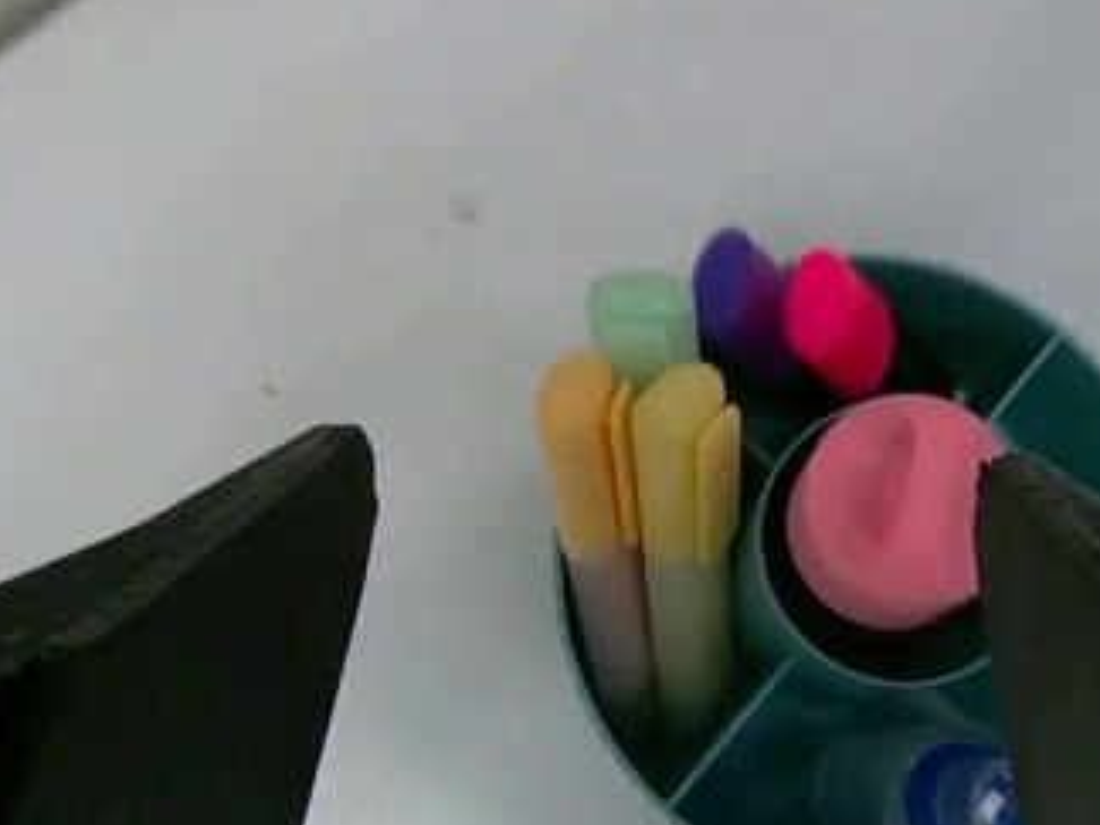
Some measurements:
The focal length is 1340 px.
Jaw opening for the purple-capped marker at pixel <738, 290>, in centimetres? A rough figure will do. 2 centimetres.
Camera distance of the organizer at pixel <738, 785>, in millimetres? 296 millimetres.
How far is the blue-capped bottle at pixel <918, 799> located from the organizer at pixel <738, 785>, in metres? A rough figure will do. 0.05 metres.
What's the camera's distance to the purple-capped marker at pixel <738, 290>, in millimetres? 300 millimetres.
